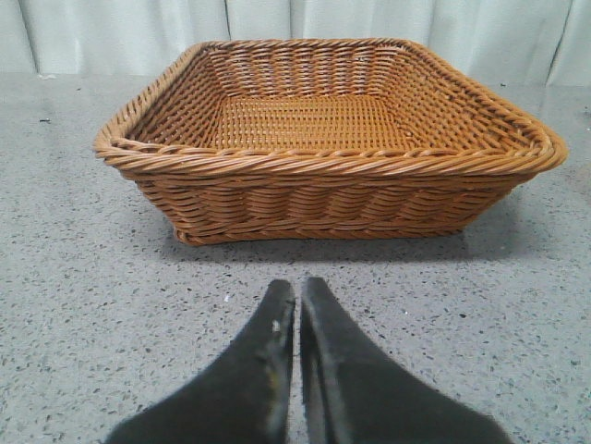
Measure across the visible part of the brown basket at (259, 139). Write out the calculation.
Real size ≈ 23.5 cm
Edge pixels: (95, 147), (550, 130)
Size in the image = √((550 − 95)² + (147 − 130)²) = 455 px
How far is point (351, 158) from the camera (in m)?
0.210
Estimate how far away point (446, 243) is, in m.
0.271
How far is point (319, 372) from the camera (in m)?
0.070
